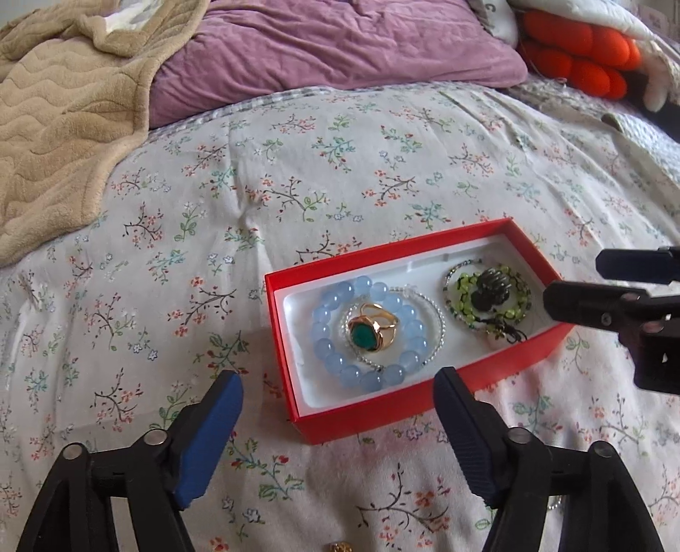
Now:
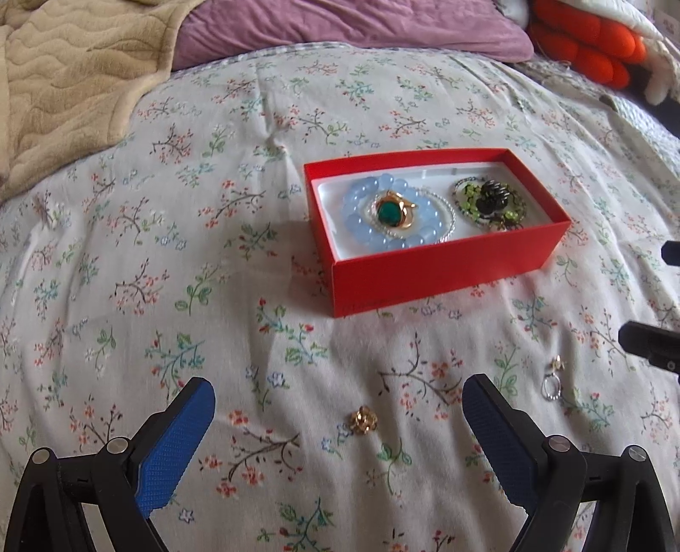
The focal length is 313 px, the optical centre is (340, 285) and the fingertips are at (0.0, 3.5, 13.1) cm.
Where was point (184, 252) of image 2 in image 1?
[155, 364]
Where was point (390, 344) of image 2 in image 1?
[369, 478]
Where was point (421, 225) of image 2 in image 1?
[402, 347]
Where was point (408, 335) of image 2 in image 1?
[389, 467]
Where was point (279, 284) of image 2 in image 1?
[249, 411]
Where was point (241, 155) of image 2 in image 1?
[212, 240]
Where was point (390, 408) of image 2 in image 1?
[369, 541]
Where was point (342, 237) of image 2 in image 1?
[310, 367]
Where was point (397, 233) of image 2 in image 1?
[374, 360]
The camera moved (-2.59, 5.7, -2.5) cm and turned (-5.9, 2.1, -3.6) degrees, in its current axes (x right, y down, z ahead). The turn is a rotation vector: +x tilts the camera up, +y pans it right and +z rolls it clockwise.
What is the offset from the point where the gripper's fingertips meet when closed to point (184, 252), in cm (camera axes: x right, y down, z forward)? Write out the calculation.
Same point in image 1: (155, 364)
Lens distortion: too large to triangulate
Depth ≈ 22.8 cm
Right of the camera ≈ -12.6 cm
Down from the camera ≈ -2.7 cm
From the fingertips = (right, down, depth) - fingertips = (-12.6, -2.7, 22.8) - (0.0, 3.5, 13.1) = (-12.6, -6.2, 9.7) cm
Between the fingers? no
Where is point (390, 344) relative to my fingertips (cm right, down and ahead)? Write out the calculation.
Same point in image 1: (369, 478)
Lens distortion: too large to triangulate
Depth ≈ 19.0 cm
Right of the camera = (x - centre x) × depth / focal length = (390 - 340) × 19.0 / 313 = 3.0 cm
Down from the camera = (y - centre y) × depth / focal length = (344 - 285) × 19.0 / 313 = 3.6 cm
From the fingertips = (right, down, depth) - fingertips = (3.0, 3.6, 19.0) - (0.0, 3.5, 13.1) = (3.0, 0.1, 5.9) cm
Between the fingers? no
